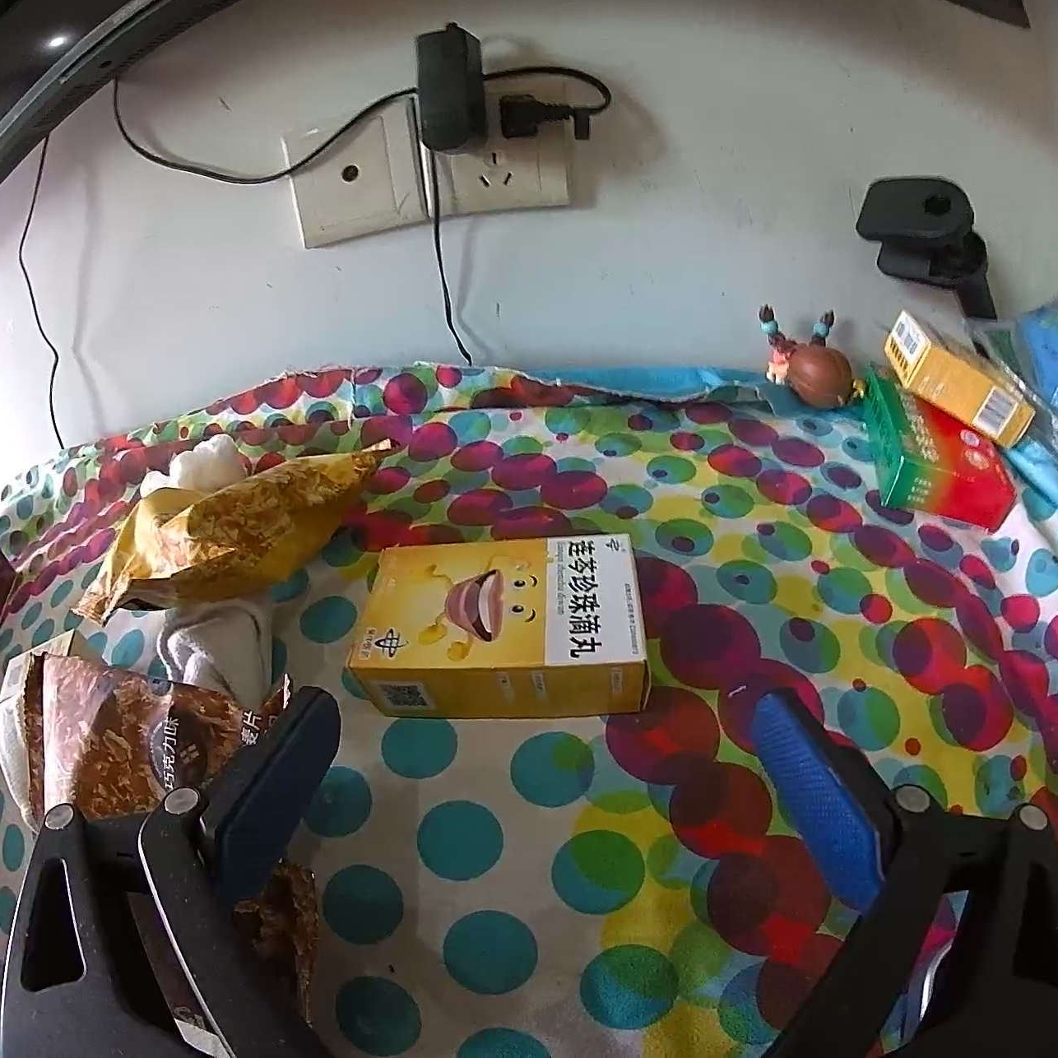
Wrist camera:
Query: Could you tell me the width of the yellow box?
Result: 57 mm
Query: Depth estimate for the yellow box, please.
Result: 143 mm
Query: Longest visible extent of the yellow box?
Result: 85 mm
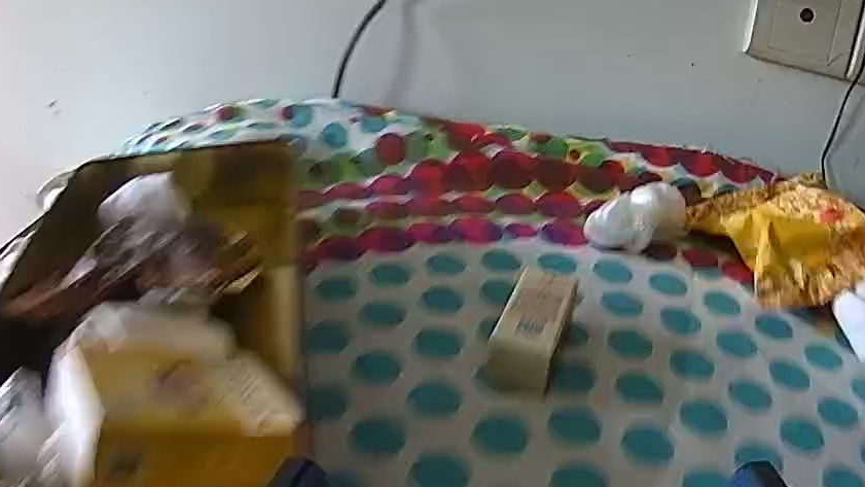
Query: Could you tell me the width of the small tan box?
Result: 31 mm
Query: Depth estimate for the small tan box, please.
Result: 290 mm
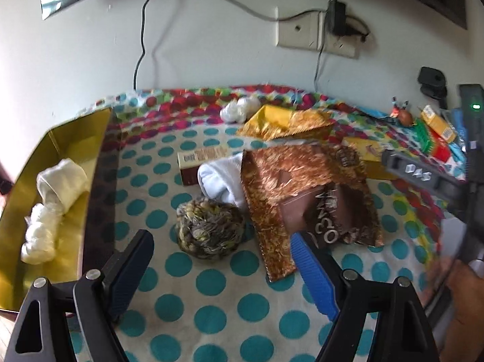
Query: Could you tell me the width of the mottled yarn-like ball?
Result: 51 mm
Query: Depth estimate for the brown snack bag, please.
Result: 153 mm
